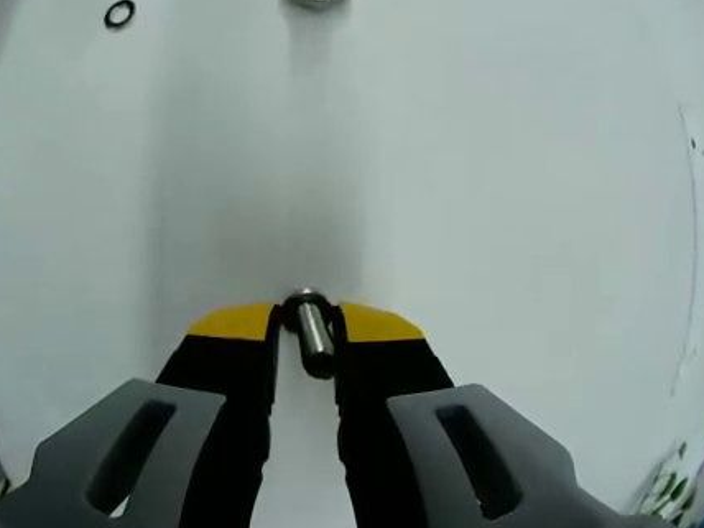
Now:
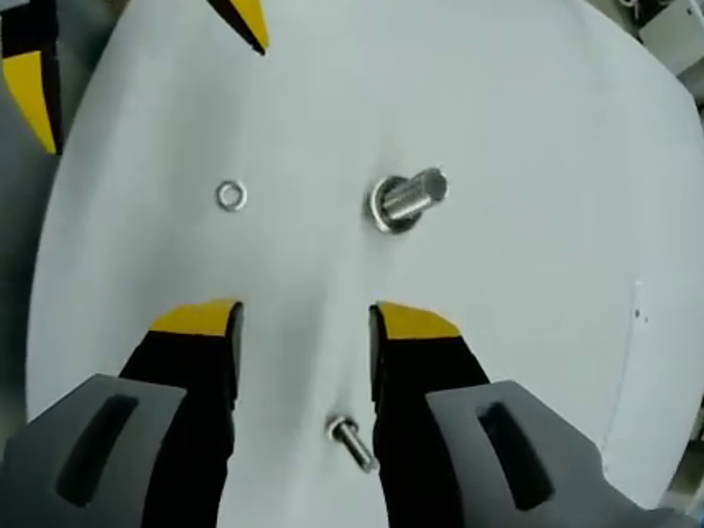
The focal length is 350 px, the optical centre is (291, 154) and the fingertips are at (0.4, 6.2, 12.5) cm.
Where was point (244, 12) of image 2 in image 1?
out of view
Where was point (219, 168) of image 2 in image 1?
out of view
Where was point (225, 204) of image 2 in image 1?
[115, 22]
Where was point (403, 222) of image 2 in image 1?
out of view
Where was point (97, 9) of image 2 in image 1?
out of view
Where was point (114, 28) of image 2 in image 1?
out of view
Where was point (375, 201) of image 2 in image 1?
out of view
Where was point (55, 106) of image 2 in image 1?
out of view
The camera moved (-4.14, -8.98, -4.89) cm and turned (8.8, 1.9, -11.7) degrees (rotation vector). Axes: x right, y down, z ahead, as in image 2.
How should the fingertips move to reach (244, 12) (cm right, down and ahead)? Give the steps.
In image 1: out of view, so can't triangulate
Depth ≈ 14.8 cm
Right of the camera ≈ -2.1 cm
Down from the camera ≈ -6.4 cm
Offset = (right, down, depth) - fingertips = (-2.1, -6.4, 14.8) - (0.4, 6.2, 12.5) = (-2.5, -12.6, 2.3) cm
Is that point where the fingertips would close? no
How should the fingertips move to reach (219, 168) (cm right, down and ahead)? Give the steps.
In image 1: out of view, so can't triangulate
Depth ≈ 22.0 cm
Right of the camera = (x - centre x) * depth / focal length = (219 - 291) * 22.0 / 350 = -4.5 cm
Down from the camera = (y - centre y) * depth / focal length = (168 - 154) * 22.0 / 350 = 0.9 cm
Offset = (right, down, depth) - fingertips = (-4.5, 0.9, 22.0) - (0.4, 6.2, 12.5) = (-4.9, -5.3, 9.5) cm
Is that point where the fingertips would close? no
